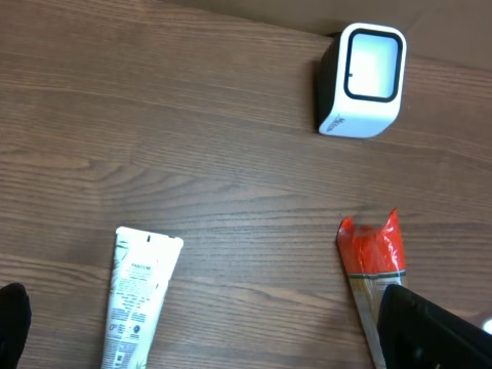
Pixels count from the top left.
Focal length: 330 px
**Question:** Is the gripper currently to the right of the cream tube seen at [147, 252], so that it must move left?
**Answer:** yes

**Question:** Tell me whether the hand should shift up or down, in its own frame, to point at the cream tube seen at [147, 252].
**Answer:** Go down.

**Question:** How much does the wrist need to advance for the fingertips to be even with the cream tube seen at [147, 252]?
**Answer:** Around 22.8 centimeters forward.

